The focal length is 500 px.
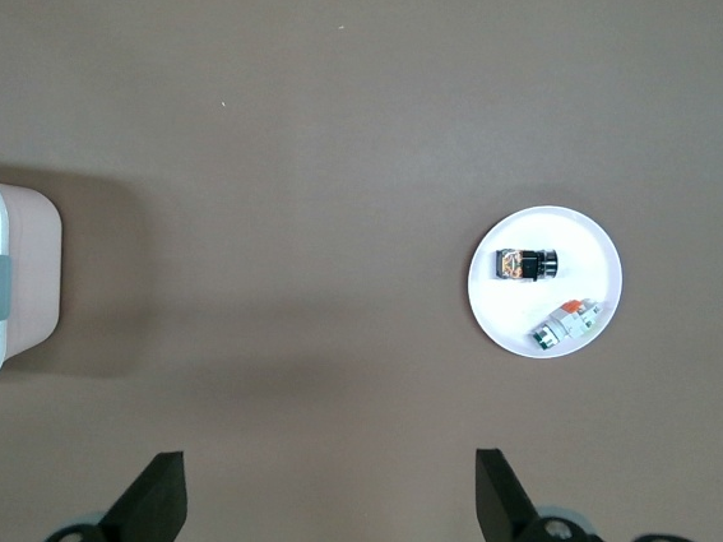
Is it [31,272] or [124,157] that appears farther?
[124,157]

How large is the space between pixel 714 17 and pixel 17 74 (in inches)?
32.74

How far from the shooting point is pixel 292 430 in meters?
0.636

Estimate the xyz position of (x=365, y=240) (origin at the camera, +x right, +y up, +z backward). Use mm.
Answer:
(5, 38, -610)

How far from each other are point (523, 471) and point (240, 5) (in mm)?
677

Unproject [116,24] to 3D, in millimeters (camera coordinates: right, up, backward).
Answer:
(-294, 296, -593)

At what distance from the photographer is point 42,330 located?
1.933 feet

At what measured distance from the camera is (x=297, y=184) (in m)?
0.605

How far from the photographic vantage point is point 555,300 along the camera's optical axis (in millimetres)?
605

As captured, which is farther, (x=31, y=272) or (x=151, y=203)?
(x=151, y=203)

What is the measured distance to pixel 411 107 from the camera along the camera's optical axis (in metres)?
0.592

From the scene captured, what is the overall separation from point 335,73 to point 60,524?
69.6 cm

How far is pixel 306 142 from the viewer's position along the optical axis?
1.968ft

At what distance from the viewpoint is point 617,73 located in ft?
1.908

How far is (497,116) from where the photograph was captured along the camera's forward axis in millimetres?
591

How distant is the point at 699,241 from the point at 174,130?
656 millimetres

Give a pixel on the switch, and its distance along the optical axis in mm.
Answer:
(527, 263), 577 mm
